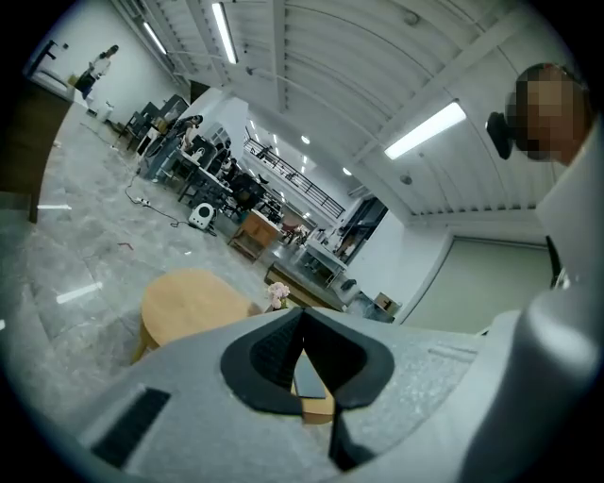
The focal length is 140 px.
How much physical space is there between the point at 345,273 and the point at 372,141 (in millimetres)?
3387

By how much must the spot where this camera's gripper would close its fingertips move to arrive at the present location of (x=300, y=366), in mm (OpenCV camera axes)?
(-12, 516, 382)

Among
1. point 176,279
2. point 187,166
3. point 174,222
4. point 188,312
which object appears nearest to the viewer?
point 188,312

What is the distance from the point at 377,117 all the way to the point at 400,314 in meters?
2.940

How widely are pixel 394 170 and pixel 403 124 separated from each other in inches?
36.79

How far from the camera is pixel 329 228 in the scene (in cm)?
562.8

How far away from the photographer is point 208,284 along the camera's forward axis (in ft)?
1.975

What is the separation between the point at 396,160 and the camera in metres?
1.943

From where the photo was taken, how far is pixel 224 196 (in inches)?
98.78

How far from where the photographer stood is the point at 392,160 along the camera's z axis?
6.624 ft

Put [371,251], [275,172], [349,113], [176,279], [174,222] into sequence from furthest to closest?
1. [275,172]
2. [371,251]
3. [349,113]
4. [174,222]
5. [176,279]

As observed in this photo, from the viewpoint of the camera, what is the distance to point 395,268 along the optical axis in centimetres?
250.3

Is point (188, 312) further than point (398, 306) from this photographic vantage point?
No

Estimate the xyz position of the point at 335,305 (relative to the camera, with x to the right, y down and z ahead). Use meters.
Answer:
(0.694, 1.408, 2.695)

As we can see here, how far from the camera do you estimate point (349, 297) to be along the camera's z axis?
2962 mm

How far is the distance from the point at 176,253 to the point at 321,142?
2988 mm

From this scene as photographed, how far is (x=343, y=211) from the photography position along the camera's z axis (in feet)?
17.670

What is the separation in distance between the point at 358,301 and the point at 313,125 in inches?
134.10

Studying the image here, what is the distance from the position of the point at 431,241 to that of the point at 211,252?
3.596m

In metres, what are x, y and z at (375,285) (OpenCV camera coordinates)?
(1.547, 1.031, 2.707)

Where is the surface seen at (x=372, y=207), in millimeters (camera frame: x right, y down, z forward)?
(2927, -1219, 5465)

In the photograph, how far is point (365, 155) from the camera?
2.339 metres

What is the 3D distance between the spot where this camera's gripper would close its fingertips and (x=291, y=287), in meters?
2.425

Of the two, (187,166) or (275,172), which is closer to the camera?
(187,166)

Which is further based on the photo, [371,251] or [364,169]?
[371,251]

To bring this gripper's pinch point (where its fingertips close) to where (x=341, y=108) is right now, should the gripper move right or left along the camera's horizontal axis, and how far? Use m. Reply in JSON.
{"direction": "right", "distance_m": 0.609}

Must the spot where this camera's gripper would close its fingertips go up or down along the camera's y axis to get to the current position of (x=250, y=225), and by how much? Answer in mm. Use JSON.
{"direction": "up", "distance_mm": 229}
